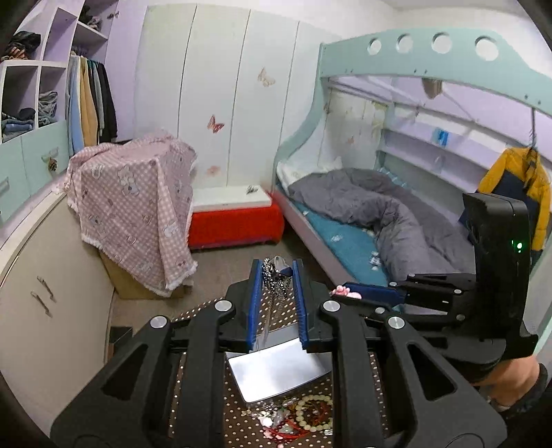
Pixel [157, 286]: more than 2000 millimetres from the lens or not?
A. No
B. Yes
A.
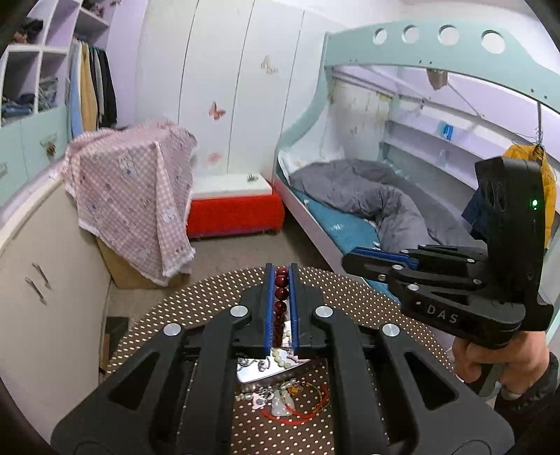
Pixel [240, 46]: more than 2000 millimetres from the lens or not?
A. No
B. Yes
A.
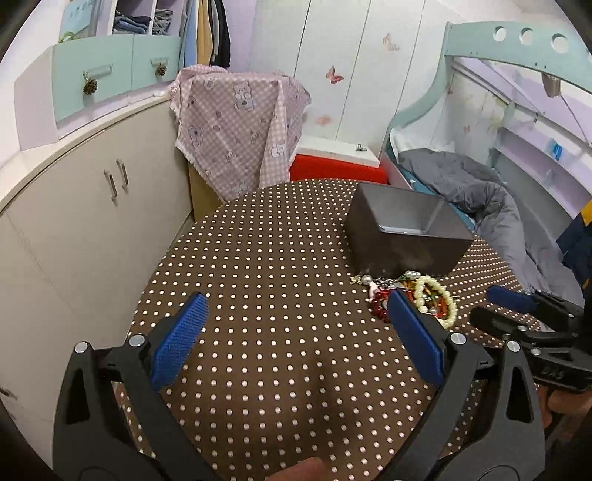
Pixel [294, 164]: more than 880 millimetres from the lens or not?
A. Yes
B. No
A.
